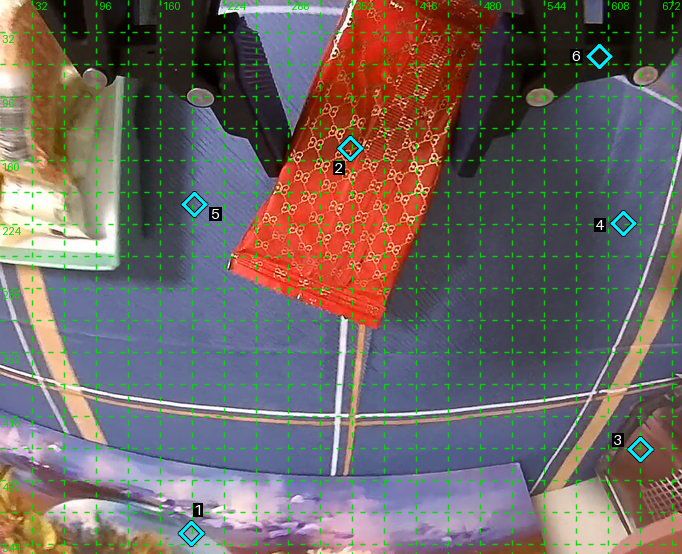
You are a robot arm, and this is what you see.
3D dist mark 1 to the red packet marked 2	27 cm
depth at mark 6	6 cm
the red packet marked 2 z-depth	11 cm
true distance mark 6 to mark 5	17 cm
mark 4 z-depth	18 cm
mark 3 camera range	24 cm
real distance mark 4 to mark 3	24 cm
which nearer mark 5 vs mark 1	mark 5
